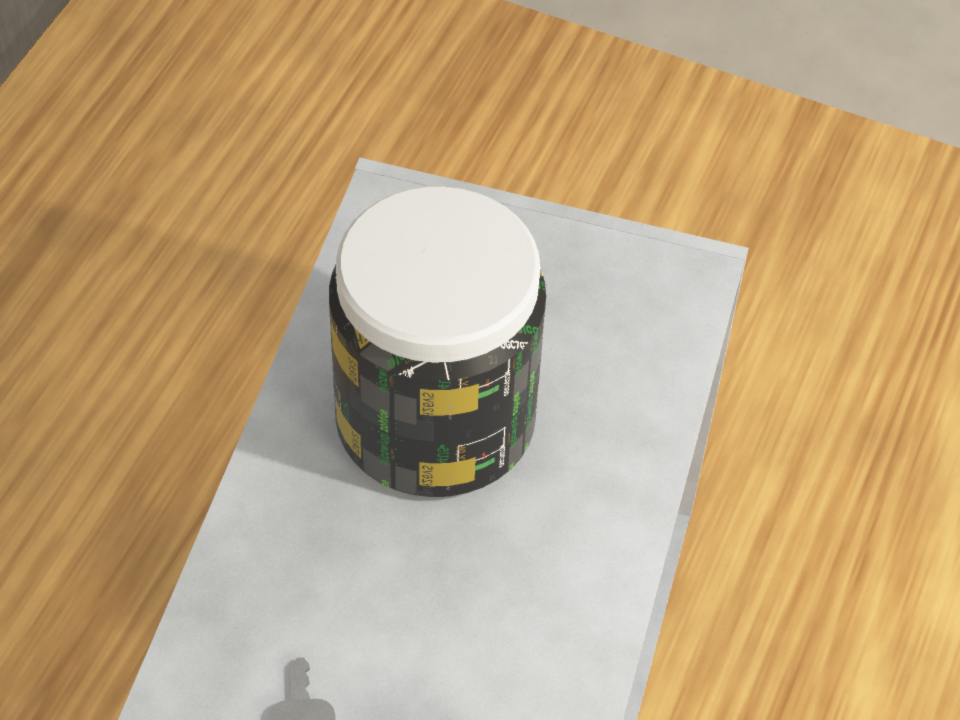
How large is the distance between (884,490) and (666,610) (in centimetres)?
15.0

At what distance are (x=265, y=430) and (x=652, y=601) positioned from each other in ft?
0.60

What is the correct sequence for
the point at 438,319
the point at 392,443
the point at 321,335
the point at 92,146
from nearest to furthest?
the point at 438,319 < the point at 392,443 < the point at 321,335 < the point at 92,146

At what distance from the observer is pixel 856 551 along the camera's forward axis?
1095 mm

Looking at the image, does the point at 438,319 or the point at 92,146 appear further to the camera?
the point at 92,146

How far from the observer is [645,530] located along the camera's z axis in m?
0.83

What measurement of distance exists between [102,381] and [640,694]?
0.36 m

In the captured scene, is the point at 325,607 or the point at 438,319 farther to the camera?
the point at 325,607

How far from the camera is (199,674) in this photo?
30.81 inches

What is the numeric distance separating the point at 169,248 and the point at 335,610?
0.46 m

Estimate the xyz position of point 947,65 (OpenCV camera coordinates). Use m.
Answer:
(0.521, -0.329, 2.209)

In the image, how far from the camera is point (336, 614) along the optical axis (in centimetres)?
80.0

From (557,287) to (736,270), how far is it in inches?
3.29

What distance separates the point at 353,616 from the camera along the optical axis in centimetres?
80.0

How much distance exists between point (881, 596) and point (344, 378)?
41.2cm

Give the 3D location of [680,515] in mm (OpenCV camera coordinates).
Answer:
(111, 86, 1097)

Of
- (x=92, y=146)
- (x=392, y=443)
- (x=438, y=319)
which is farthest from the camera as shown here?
(x=92, y=146)

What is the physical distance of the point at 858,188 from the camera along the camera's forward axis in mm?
1253

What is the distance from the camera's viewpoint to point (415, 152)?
4.137 ft

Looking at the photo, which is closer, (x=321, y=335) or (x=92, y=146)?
(x=321, y=335)

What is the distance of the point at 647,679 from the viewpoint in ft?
3.42

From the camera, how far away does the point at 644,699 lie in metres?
1.04

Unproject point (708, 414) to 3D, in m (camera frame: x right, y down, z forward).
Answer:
(0.117, 0.028, 1.017)
